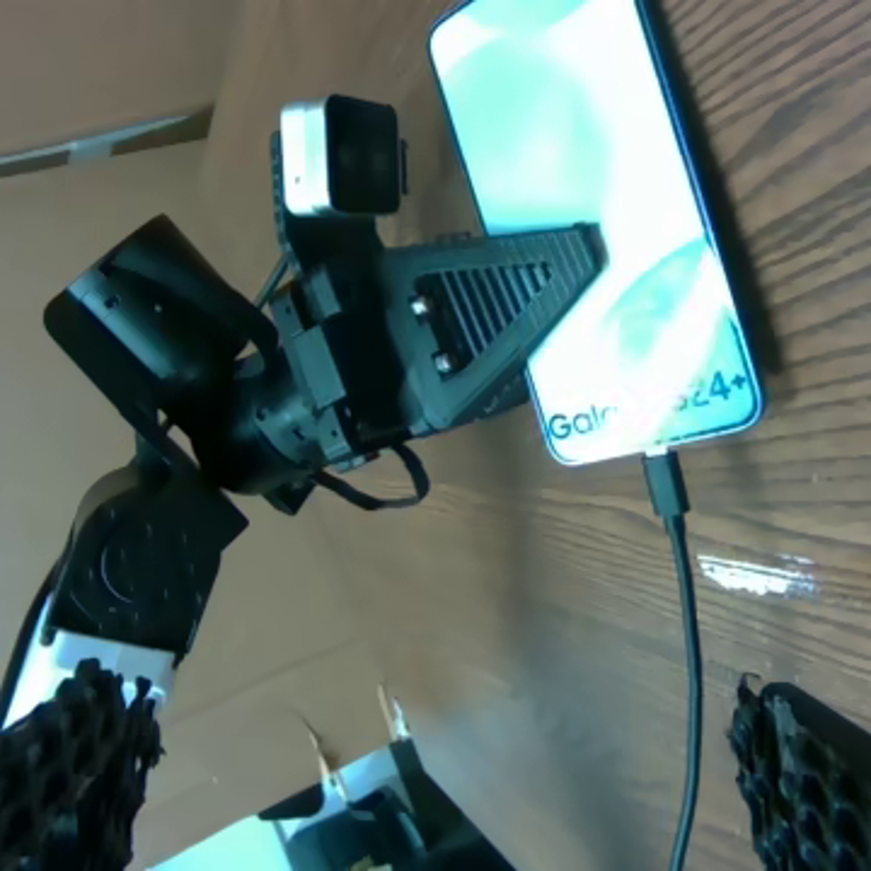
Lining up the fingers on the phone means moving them three centimetres to the right and seven centimetres up.
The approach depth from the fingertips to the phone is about twenty-one centimetres.
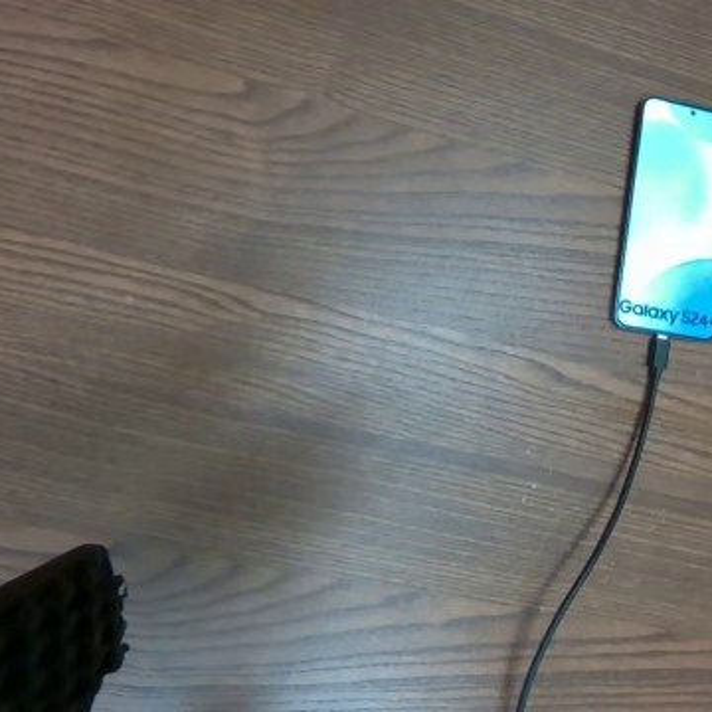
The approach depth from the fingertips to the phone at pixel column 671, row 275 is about thirty-four centimetres.
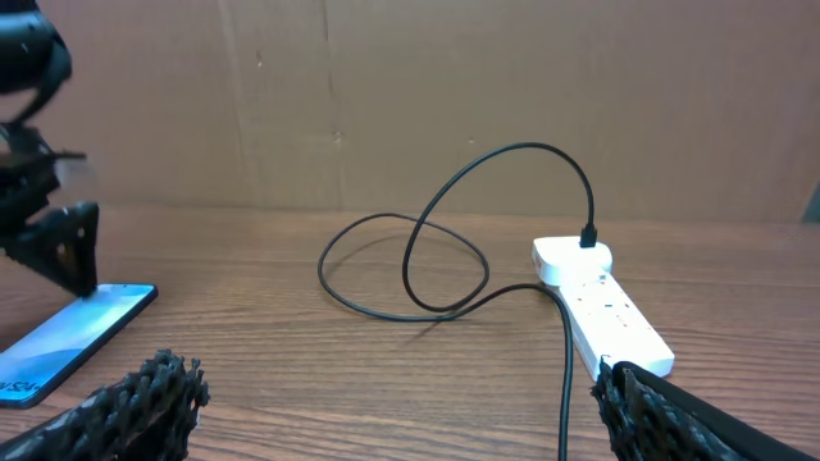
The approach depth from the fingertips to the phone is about twenty centimetres.
